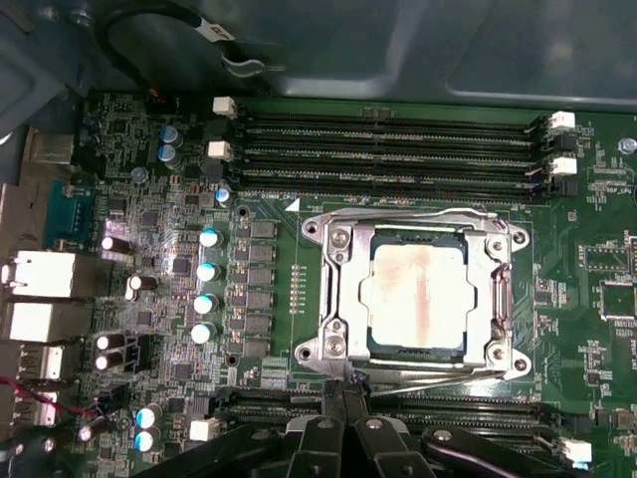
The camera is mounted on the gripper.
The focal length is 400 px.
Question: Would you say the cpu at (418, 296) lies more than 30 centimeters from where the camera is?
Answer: No

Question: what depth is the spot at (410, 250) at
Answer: The camera sees the spot at (410, 250) at a depth of 17.3 centimeters.

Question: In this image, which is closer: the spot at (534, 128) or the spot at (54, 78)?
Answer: From the camera's viewpoint, the closer of the spot at (534, 128) and the spot at (54, 78) is the spot at (54, 78).

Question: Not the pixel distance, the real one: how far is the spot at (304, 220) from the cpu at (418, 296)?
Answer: In the real scene, the spot at (304, 220) and the cpu at (418, 296) are separated by 6.1 centimeters, point to point.

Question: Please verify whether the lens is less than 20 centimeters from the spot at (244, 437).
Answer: Yes

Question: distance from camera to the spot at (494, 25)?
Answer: In camera coordinates, the spot at (494, 25) has a depth of 13.8 centimeters.

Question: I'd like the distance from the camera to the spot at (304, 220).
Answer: Looking through the camera, the spot at (304, 220) is about 18.3 centimeters away.

